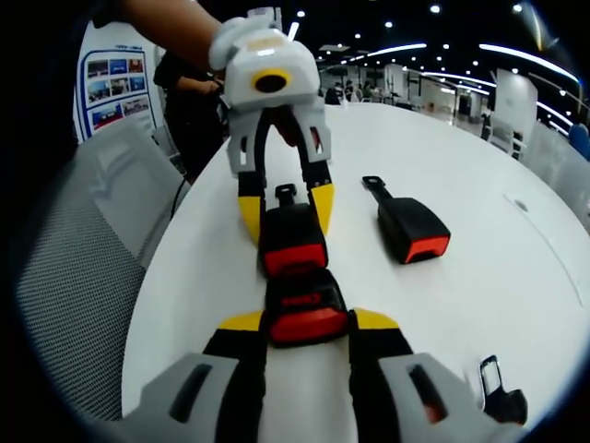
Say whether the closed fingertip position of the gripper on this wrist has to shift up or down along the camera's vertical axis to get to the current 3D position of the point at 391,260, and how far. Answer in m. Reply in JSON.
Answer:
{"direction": "up", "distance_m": 0.032}

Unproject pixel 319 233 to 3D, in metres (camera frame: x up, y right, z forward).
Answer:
(-0.005, 0.013, 0.147)

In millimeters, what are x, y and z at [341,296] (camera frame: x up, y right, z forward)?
(-44, 25, 115)

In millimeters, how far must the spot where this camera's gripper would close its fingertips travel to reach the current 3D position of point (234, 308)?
56

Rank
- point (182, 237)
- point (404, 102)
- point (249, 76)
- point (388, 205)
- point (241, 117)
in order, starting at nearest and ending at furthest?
point (249, 76), point (241, 117), point (388, 205), point (182, 237), point (404, 102)

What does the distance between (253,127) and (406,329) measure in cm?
20.5

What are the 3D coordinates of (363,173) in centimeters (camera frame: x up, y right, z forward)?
(8.0, 9.5, 28.2)

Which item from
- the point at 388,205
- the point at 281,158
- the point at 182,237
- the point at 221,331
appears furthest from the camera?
the point at 281,158

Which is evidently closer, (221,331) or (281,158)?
(221,331)

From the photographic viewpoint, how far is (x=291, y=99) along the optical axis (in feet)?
0.451

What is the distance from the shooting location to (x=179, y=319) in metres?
0.123

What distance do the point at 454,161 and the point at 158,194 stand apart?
609 millimetres

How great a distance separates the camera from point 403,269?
0.145 meters

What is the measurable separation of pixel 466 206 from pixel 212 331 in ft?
1.079

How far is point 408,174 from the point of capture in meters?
0.276

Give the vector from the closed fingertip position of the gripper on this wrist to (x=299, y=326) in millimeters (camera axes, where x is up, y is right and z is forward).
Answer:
(5, -6, -26)

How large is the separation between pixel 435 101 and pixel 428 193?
249.11 inches

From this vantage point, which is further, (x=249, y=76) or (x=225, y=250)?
(x=225, y=250)

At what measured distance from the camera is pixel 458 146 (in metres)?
0.436

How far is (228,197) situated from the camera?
0.266 meters

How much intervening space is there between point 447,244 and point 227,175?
34.4 cm

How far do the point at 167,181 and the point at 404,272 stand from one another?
1.227ft

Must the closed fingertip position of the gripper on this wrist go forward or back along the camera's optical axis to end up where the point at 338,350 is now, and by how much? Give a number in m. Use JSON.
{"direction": "back", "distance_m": 0.022}

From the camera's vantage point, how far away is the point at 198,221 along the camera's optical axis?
8.91 inches

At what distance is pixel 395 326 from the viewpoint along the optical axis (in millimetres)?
77

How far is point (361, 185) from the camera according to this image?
0.833 feet

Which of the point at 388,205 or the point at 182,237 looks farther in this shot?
the point at 182,237
